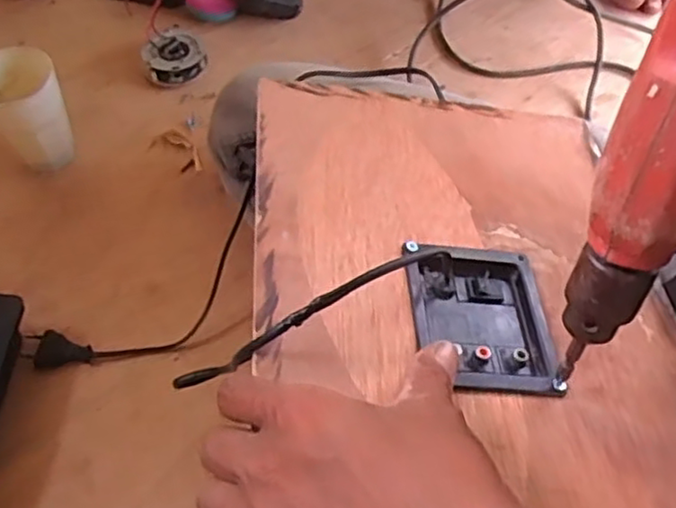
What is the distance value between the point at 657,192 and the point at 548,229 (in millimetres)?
175

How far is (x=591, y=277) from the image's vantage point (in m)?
0.297

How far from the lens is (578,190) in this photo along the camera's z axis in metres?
0.463

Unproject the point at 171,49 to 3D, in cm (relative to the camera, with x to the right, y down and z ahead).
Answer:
(-18.1, -22.1, 73.3)

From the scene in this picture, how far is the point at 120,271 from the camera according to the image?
618mm

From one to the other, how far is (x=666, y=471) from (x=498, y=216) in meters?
0.172

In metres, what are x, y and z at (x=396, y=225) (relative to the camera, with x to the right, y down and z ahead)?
(0.035, -0.017, 0.407)

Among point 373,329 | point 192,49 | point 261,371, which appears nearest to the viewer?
point 261,371

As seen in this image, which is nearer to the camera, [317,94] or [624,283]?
[624,283]

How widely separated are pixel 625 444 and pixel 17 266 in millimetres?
523

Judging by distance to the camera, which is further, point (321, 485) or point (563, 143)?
point (563, 143)

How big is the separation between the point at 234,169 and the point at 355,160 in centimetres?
14.6

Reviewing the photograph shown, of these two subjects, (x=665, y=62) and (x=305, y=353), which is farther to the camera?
(x=305, y=353)

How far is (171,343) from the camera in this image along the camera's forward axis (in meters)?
0.578

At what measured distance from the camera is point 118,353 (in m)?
0.572

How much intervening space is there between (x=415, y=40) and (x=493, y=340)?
0.472 m

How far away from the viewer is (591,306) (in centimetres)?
30.3

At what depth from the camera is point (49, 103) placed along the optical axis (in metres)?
0.599

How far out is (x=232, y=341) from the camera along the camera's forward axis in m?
0.575

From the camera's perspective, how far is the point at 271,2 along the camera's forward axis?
75.1 cm

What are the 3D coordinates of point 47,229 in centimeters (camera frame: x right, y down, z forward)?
(-27.8, -2.3, 64.1)

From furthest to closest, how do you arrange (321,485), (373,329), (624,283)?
1. (373,329)
2. (624,283)
3. (321,485)

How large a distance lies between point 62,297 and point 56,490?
0.566ft
